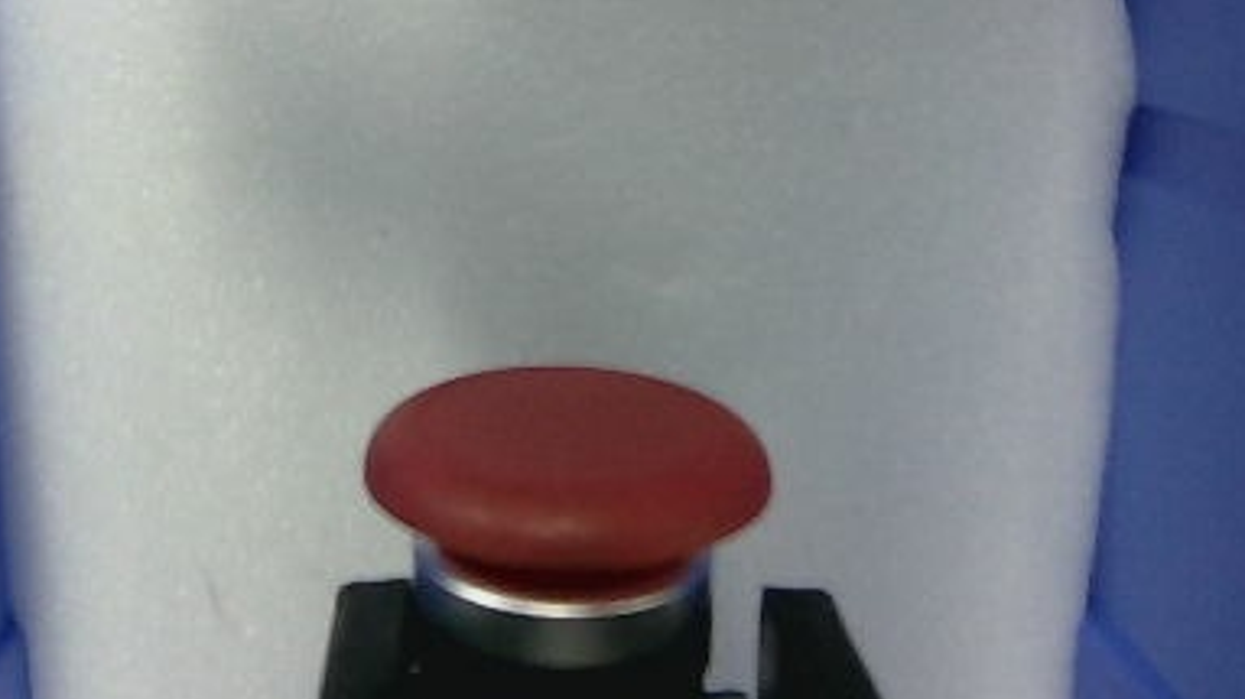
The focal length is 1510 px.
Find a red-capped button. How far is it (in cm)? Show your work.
Position in the image: (557, 482)
Edges: (368, 482), (768, 482)
Apparent size = 768 - 368 = 400 px
True size ≈ 3.7 cm
Distance = focal length × true size / apparent size = 1510 × 3.7 / 400 = 14.0 cm
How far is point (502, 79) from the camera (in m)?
0.224
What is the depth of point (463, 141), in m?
0.225
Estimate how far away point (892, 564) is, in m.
0.236
